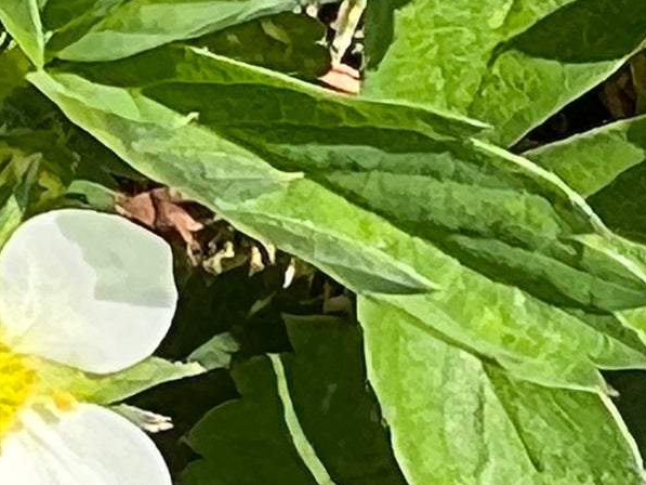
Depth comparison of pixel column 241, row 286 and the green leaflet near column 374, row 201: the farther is pixel column 241, row 286.
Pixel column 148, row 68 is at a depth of 14.5 centimeters.
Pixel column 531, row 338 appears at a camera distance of 14.3 centimeters.
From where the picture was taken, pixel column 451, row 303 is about 14.3 centimeters away.
